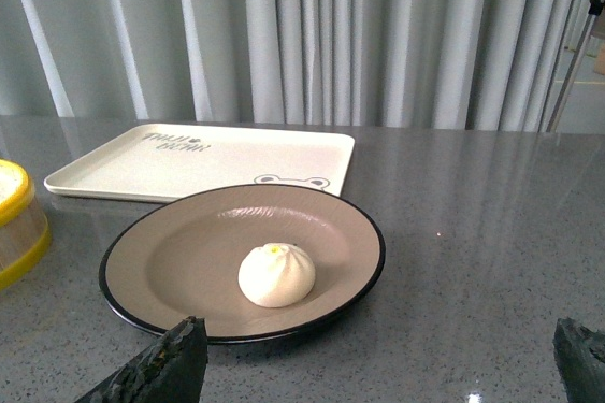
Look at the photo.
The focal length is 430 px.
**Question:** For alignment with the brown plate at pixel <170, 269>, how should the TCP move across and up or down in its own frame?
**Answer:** Go 15 centimeters left and 14 centimeters down.

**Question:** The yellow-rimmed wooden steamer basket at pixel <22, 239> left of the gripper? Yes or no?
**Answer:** Yes

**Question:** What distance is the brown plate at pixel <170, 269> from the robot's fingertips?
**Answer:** Distance is 30 centimeters.

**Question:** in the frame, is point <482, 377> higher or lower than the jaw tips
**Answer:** Point <482, 377> is lower in the frame.

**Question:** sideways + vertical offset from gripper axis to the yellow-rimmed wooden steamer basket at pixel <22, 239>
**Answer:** Shift 29 centimeters left and 13 centimeters down.

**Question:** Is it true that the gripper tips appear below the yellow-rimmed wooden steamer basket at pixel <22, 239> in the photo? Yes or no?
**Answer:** Yes.

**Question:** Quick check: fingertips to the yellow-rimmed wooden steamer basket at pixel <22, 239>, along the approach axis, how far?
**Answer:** 25 centimeters more.

